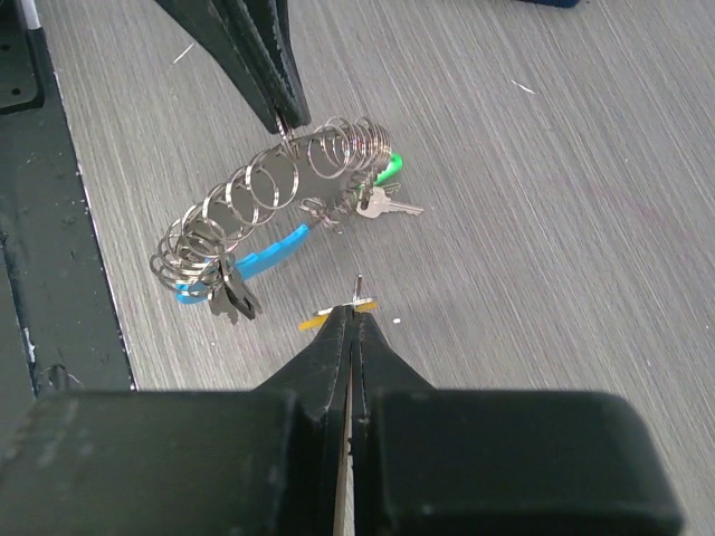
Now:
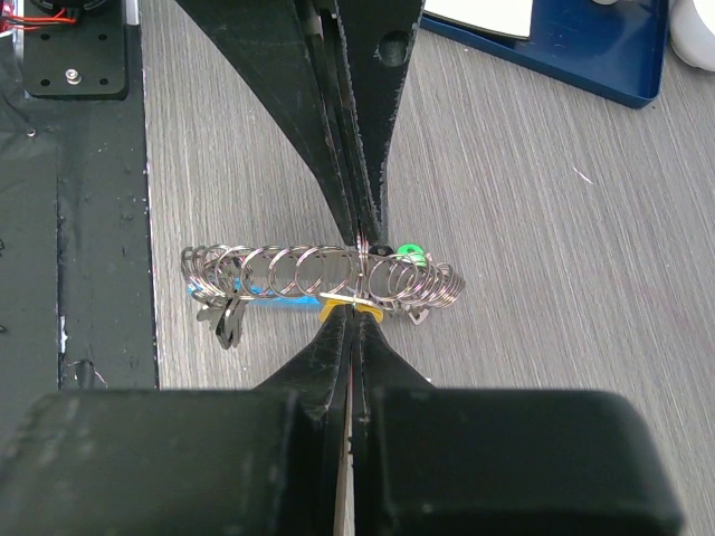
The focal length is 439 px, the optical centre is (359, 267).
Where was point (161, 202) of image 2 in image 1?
[100, 200]
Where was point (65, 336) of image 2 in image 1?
[32, 346]
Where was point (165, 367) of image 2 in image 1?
[135, 357]
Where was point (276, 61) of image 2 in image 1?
moved
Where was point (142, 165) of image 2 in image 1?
[74, 168]
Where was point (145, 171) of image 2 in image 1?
[78, 172]
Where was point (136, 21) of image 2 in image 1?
[38, 25]
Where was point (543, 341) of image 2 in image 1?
[508, 260]
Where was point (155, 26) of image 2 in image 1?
[58, 25]
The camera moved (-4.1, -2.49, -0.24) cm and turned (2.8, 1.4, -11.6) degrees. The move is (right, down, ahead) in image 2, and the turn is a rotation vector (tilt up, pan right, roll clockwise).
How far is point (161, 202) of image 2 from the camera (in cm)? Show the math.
Same point in image 1: (100, 200)
Lens distortion: small
With the camera's turn undone = (100, 200) rotated by (-2.8, -1.4, 11.6) degrees = (105, 169)
Parallax in x = 105 − 161 = -56 px
Pixels from centre = 105 − 359 = -254 px
Depth = (focal length × move right − pixels from centre × move ahead) / parallax = (439 × (-4.1) − (-254) × (-0.24)) / (-56) = (-1799.9 − 60.96) / (-56) = -1860.86 / (-56) = 33.2 cm
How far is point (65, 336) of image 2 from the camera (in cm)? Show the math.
Same point in image 1: (32, 346)
Lens distortion: small
With the camera's turn undone = (32, 346) rotated by (-2.8, -1.4, 11.6) degrees = (1, 299)
Parallax in x = 1 − 65 = -64 px
Pixels from centre = 1 − 359 = -358 px
Depth = (focal length × move right − pixels from centre × move ahead) / parallax = (439 × (-4.1) − (-358) × (-0.24)) / (-64) = (-1799.9 − 85.92) / (-64) = -1885.82 / (-64) = 29.5 cm
